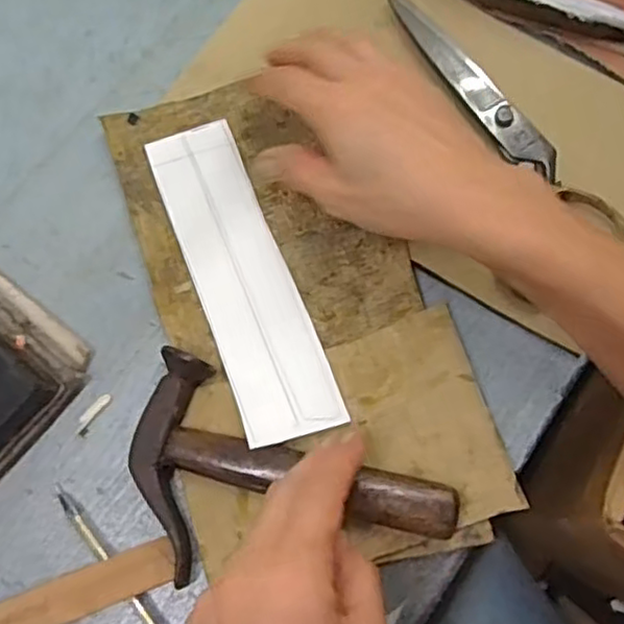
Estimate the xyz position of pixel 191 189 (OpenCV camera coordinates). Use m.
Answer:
(-0.073, -0.075, 0.420)

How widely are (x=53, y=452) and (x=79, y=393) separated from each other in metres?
0.034

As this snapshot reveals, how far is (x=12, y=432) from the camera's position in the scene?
1.209 ft

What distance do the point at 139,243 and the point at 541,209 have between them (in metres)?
0.234

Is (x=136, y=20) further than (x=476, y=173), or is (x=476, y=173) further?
(x=136, y=20)

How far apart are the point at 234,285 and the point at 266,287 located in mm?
19

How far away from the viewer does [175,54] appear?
1.498 feet

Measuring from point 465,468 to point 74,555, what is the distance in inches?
8.34

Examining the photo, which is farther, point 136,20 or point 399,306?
point 136,20

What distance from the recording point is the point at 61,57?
45.7 centimetres

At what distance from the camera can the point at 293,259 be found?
0.409 metres

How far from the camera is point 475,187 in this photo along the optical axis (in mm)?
316

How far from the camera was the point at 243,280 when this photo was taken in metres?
0.406

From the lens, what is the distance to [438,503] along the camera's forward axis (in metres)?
0.347

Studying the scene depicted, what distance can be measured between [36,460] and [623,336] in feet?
1.015

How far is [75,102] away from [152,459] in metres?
0.240

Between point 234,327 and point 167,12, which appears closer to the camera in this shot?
point 234,327

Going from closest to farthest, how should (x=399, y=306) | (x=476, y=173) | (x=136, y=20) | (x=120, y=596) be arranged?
(x=476, y=173), (x=120, y=596), (x=399, y=306), (x=136, y=20)

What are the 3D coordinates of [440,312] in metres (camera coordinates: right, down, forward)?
(0.074, 0.000, 0.395)

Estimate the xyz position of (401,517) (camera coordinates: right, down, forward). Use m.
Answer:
(0.045, 0.102, 0.349)

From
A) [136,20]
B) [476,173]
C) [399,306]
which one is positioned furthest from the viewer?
[136,20]

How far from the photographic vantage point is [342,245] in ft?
1.338

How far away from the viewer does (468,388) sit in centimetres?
38.4
